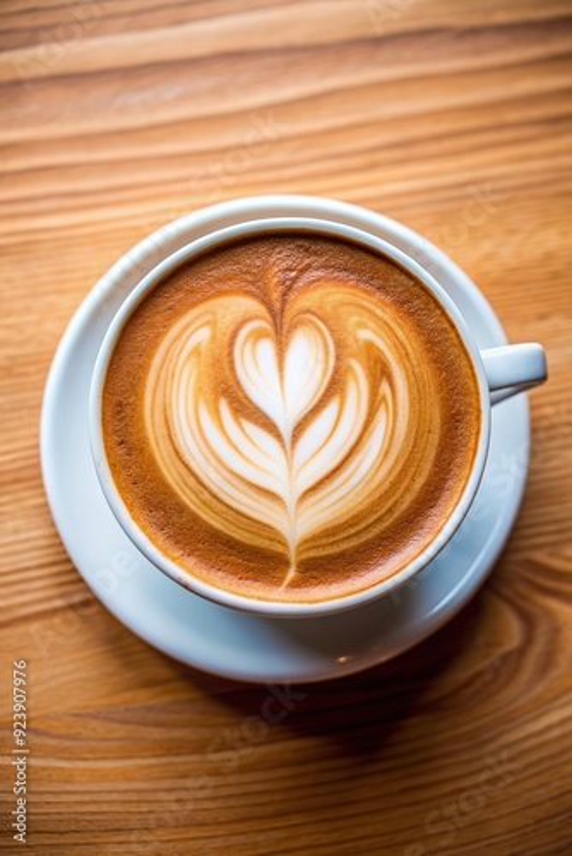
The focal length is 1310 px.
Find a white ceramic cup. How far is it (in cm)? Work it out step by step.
Position in the image: (487, 368)
Edges: (96, 461), (542, 355)
Size in the image = sqrt((542 - 96)^2 + (461 - 355)^2) = 458 px
Real size ≈ 12.6 cm
Depth = focal length * real size / size in the image = 1310 * 12.6 / 458 = 36.0 cm
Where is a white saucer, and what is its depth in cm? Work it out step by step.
Position in the image: (206, 618)
Edges: (45, 396), (476, 588)
Size in the image = sqrt((476 - 45)^2 + (588 - 396)^2) = 472 px
Real size ≈ 13.7 cm
Depth = focal length * real size / size in the image = 1310 * 13.7 / 472 = 38.0 cm
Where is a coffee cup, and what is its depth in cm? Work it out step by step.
Position in the image: (295, 415)
Edges: (93, 445), (545, 377)
Size in the image = sqrt((545 - 93)^2 + (445 - 377)^2) = 457 px
Real size ≈ 12.4 cm
Depth = focal length * real size / size in the image = 1310 * 12.4 / 457 = 35.5 cm
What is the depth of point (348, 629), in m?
0.38
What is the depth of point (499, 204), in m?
0.43
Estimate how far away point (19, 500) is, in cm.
40.4
